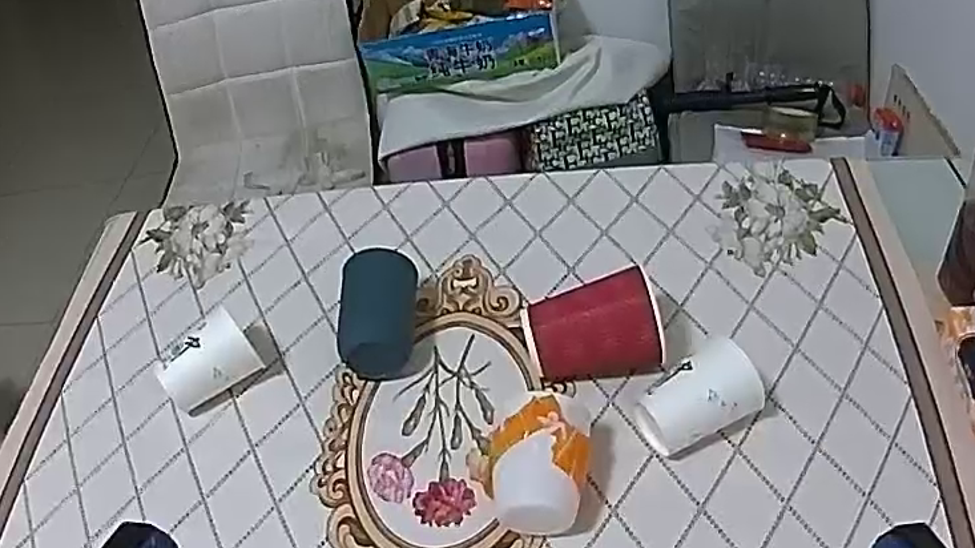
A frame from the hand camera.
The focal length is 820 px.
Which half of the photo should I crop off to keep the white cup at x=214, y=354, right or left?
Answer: right
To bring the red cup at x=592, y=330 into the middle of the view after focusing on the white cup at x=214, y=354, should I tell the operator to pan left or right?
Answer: right
